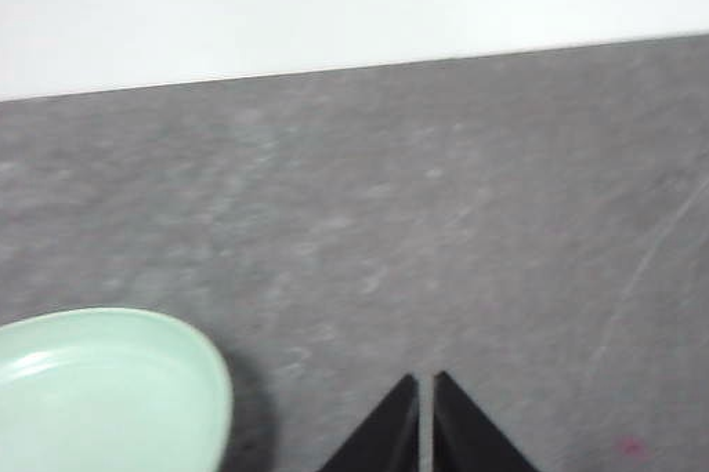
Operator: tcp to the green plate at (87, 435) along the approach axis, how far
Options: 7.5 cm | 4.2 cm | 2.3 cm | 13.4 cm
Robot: 13.4 cm
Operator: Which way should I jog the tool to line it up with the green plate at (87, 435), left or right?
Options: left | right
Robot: left
